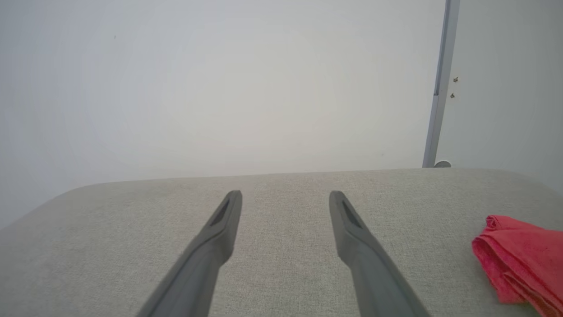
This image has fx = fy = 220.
| nearer the camera, point (262, 77) or the garment seen at (527, 262) | The garment seen at (527, 262) |
| point (482, 22) or point (283, 209) farther away | Point (482, 22) |
| point (441, 286) distance from lens | 0.20 m |
| shallower of point (340, 305) and point (272, 152) | Point (340, 305) |
| spatial distance point (283, 209) to the garment seen at (527, 262) | 0.26 m |
| point (94, 212) depth value | 0.42 m |
| Distance (point (482, 22), point (272, 152)) | 0.55 m |
